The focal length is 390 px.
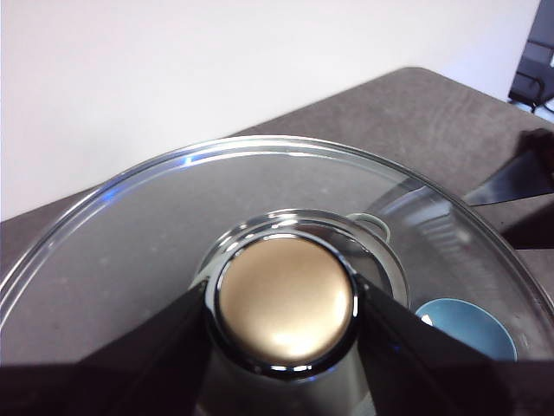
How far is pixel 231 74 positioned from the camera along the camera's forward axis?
2.734ft

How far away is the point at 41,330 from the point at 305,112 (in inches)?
33.90

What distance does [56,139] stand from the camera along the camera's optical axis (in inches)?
27.63

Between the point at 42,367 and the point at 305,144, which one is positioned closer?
the point at 42,367

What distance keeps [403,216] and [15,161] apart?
713mm

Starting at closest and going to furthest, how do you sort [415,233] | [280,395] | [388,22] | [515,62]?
[280,395] < [415,233] < [388,22] < [515,62]

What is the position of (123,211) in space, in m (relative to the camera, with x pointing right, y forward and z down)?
(-0.075, 0.185, 0.001)

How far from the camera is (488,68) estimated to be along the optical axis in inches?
54.91

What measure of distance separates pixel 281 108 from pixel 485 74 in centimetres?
87.9

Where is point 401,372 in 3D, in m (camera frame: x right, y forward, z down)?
(0.026, 0.088, 0.036)

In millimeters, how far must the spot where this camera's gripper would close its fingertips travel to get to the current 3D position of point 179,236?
79

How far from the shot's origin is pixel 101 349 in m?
0.086

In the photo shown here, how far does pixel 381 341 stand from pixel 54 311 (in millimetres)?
146

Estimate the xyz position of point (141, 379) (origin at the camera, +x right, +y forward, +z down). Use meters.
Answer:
(-0.027, 0.075, 0.033)

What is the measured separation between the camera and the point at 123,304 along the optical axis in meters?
0.181

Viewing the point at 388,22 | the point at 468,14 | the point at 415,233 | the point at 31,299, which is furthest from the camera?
the point at 468,14

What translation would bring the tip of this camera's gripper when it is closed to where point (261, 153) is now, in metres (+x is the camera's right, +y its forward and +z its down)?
(-0.011, 0.069, -0.055)

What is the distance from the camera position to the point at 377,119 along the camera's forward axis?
0.925 metres

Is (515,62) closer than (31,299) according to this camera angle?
No

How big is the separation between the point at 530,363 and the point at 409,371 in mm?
30

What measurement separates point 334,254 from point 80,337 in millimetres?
134

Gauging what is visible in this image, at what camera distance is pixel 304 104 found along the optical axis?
99.6 cm

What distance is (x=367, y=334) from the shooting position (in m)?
0.108

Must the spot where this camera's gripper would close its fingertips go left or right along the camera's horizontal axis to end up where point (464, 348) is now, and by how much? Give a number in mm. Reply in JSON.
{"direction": "right", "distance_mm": 39}

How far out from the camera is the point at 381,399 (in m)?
0.101

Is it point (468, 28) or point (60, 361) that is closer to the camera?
point (60, 361)

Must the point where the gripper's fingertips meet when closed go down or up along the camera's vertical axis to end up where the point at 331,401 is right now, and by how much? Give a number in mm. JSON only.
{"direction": "down", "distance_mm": 30}
